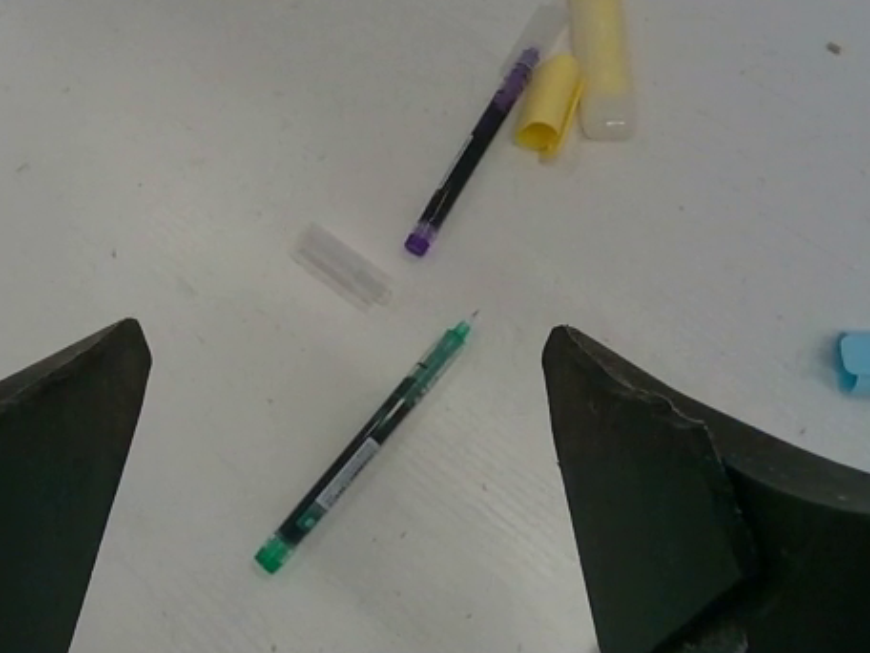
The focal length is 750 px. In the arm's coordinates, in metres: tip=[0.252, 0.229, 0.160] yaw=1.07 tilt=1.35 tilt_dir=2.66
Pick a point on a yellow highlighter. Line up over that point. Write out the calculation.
Yellow highlighter: at (596, 2)
Going straight down, the gripper lands at: (385, 477)
Error right in the image ≈ 0.099 m
Error up in the image ≈ 0.208 m
Image right, in the arm's axes = (cos(yaw), sin(yaw)) = (cos(1.07), sin(1.07)) = (0.480, 0.877)
Image up, in the arm's axes = (-sin(yaw), cos(yaw)) = (-0.877, 0.480)
Move = error right · image right + error up · image up = 0.099 · (0.480, 0.877) + 0.208 · (-0.877, 0.480) = (-0.135, 0.187) m
New position = tip + move = (0.252, 0.229) + (-0.135, 0.187) = (0.117, 0.416) m
Length of the move = √((-0.135)² + 0.187²) = 0.231 m
Lined up before moving (within 0.02 m)? 0.231 ≥ 0.02, so no
